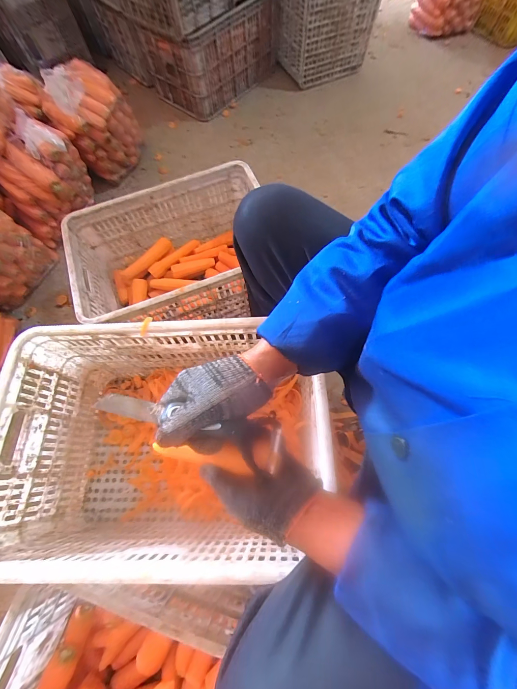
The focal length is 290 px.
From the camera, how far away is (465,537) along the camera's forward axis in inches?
7.26

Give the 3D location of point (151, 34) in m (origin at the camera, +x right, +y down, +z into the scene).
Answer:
(-0.471, -1.361, 1.266)

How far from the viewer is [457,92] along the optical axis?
1256mm

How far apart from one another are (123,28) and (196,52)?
610mm

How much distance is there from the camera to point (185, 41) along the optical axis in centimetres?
118.2

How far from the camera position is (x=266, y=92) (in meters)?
1.451

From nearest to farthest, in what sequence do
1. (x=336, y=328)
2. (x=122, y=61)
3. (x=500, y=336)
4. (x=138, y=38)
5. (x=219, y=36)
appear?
1. (x=500, y=336)
2. (x=336, y=328)
3. (x=219, y=36)
4. (x=138, y=38)
5. (x=122, y=61)

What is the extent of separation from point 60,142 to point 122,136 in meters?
0.290

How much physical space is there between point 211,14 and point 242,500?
1.843 metres

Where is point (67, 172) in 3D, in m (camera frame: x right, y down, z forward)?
(-0.659, -0.594, 0.994)

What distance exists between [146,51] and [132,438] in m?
1.749

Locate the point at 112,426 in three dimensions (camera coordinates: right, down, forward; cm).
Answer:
(-41.0, 23.1, 81.1)

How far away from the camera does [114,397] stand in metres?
0.833

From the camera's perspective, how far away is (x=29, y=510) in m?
0.589

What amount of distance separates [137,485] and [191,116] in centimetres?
162.2

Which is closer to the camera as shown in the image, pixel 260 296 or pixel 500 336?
pixel 500 336

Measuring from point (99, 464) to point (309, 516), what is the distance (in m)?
0.708

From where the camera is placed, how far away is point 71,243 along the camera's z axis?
765 millimetres

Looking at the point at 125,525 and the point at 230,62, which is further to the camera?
the point at 230,62

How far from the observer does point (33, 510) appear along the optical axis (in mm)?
598

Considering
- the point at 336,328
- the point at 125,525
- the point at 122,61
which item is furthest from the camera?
the point at 122,61

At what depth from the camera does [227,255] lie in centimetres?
93.4

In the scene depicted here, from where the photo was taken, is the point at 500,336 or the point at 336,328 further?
the point at 336,328
